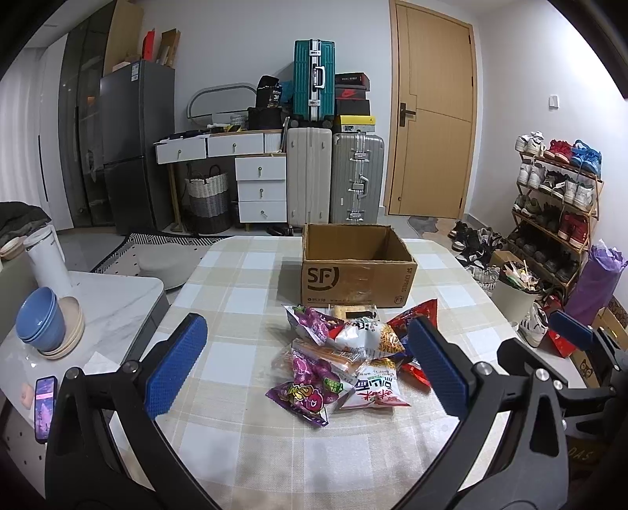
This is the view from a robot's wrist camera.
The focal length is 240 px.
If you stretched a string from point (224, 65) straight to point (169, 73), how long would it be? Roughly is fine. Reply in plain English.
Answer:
Measured in 3D, the distance from point (224, 65) to point (169, 73) is 50 cm.
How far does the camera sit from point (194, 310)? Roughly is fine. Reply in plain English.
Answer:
In this image, the depth of point (194, 310) is roughly 40 cm.
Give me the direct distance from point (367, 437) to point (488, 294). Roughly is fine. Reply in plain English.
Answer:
The Euclidean distance from point (367, 437) to point (488, 294) measures 125 cm.
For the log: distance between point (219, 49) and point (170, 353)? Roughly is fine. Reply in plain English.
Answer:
The 3D distance between point (219, 49) and point (170, 353) comes to 235 cm.
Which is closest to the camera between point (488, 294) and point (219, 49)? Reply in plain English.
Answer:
Looking at point (488, 294) and point (219, 49), the camera sits closer to point (488, 294).
